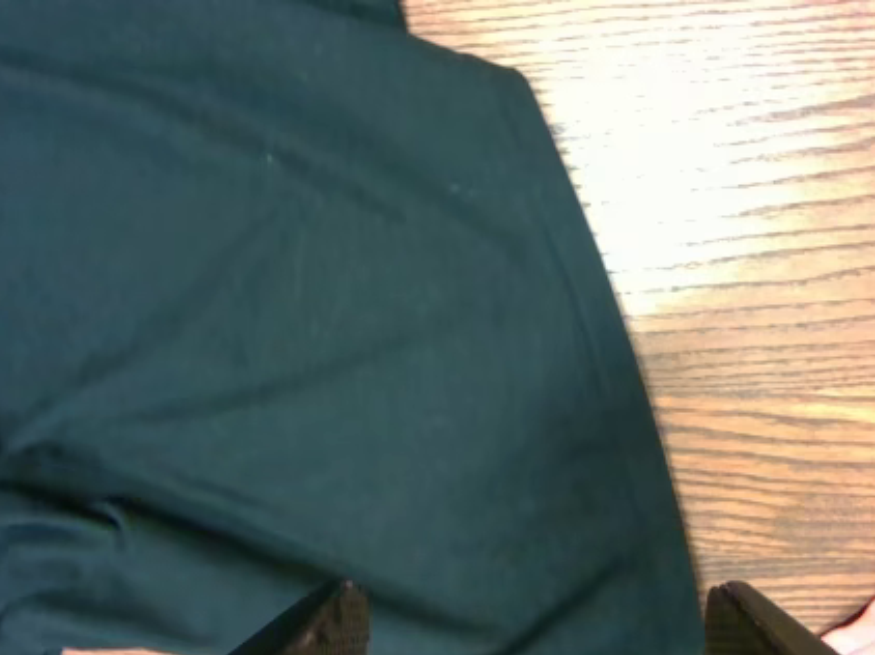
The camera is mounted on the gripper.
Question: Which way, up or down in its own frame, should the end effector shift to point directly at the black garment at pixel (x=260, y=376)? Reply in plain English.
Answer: The gripper should go down.

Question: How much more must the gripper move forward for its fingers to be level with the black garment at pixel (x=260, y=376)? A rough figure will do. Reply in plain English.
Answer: The black garment at pixel (x=260, y=376): 0.21 metres.

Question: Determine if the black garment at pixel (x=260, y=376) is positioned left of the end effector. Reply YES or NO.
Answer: YES

